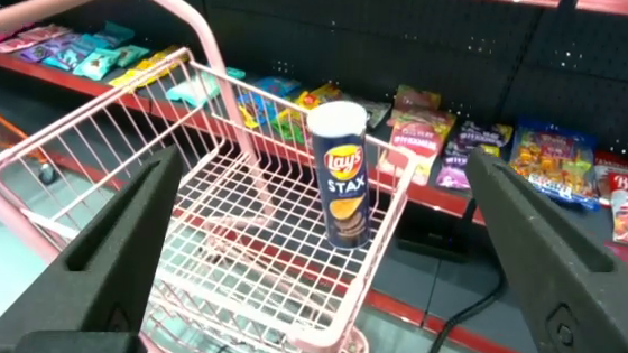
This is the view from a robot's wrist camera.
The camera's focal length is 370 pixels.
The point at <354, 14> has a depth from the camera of eighty-nine centimetres.
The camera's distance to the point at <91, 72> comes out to one hundred eight centimetres.
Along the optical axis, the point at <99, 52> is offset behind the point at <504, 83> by twenty-seven centimetres.
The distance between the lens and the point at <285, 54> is one hundred three centimetres.
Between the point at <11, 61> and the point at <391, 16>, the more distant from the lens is the point at <11, 61>.
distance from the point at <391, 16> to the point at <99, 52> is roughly ninety centimetres
